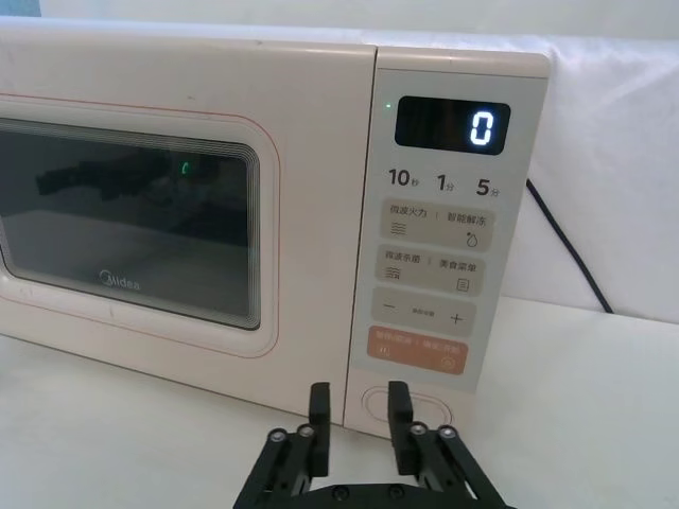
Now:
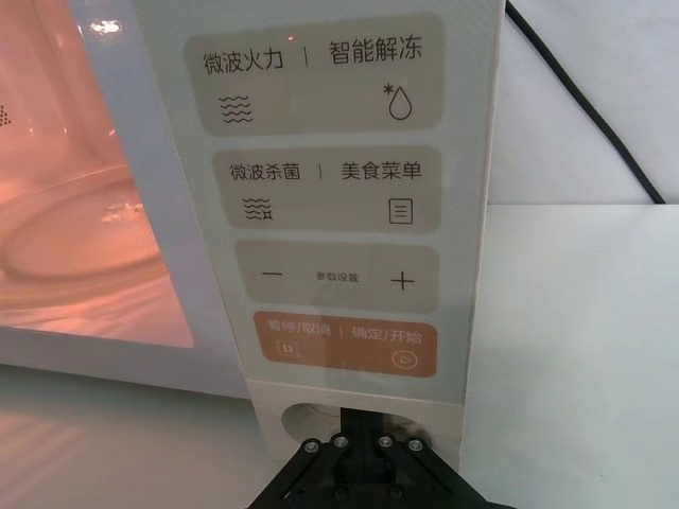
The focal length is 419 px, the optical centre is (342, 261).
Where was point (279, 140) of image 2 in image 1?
[414, 244]
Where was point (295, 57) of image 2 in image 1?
[432, 214]
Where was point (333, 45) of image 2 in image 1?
[450, 213]
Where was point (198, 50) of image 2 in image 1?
[390, 203]
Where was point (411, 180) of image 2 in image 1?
[470, 272]
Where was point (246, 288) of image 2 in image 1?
[371, 312]
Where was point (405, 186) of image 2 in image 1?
[467, 274]
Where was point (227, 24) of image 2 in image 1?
[406, 197]
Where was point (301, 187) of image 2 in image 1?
[418, 266]
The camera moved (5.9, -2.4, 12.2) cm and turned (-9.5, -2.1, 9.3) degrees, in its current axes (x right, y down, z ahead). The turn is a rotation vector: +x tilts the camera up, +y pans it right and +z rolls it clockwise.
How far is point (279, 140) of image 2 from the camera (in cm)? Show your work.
Same point in image 1: (414, 244)
Lens distortion: small
Corrected for the turn = (414, 244) rotated by (9.5, 2.1, -9.3) degrees = (422, 160)
Shift in x = 422 - 279 = 143 px
Pixels from centre = 422 - 342 = 80 px
Depth = (focal length * move right - pixels from centre * move ahead) / shift = (419 * 5.9 - 80 * 12.2) / 143 = (2472.1 - 976) / 143 = 1496.1 / 143 = 10.5 cm
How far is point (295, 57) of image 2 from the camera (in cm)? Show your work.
Same point in image 1: (432, 214)
Lens distortion: small
Corrected for the turn = (432, 214) rotated by (9.5, 2.1, -9.3) degrees = (437, 125)
Shift in x = 437 - 295 = 142 px
Pixels from centre = 437 - 342 = 95 px
Depth = (focal length * move right - pixels from centre * move ahead) / shift = (419 * 5.9 - 95 * 12.2) / 142 = (2472.1 - 1159) / 142 = 1313.1 / 142 = 9.2 cm
